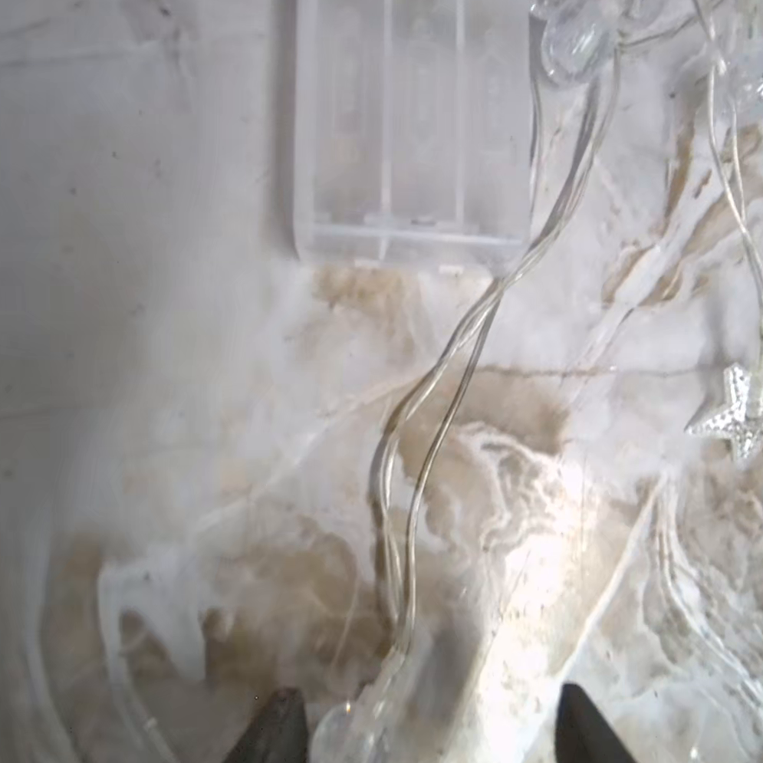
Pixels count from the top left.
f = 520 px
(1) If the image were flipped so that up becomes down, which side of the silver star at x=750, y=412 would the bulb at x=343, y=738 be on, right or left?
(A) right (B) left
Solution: (B)
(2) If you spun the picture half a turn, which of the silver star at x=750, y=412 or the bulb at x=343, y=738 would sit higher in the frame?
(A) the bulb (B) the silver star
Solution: (A)
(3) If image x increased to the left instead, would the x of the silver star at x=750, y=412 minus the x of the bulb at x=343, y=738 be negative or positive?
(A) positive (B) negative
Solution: (B)
